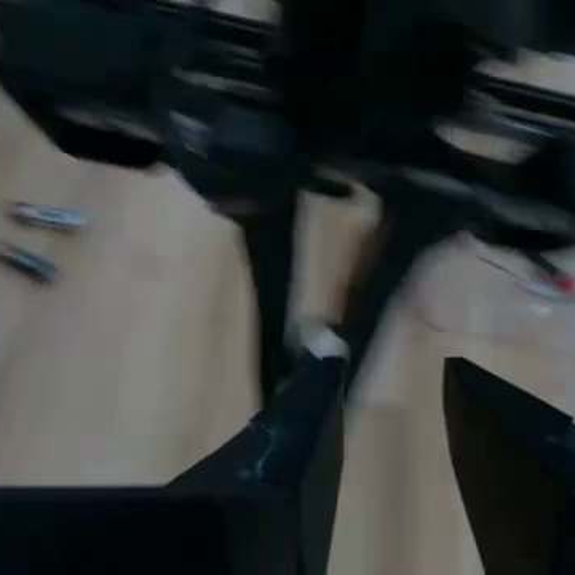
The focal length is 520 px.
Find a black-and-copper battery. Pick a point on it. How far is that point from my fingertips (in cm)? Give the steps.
Where the fingertips would meet: at (390, 379), depth ≈ 10.9 cm
Black-and-copper battery: at (32, 214), depth ≈ 37.4 cm
Ahead = object depth - fingertip depth = 37.4 - 10.9 = 26.5 cm
Right of the fingertips ≈ -23.4 cm
Down from the fingertips ≈ -7.4 cm
Distance = √(ahead² + right² + down²) = √(26.5² + (-23.4)² + (-7.4)²) = 36.1 cm
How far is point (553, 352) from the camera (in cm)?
42.3
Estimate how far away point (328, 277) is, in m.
0.413
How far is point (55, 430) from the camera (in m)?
0.314
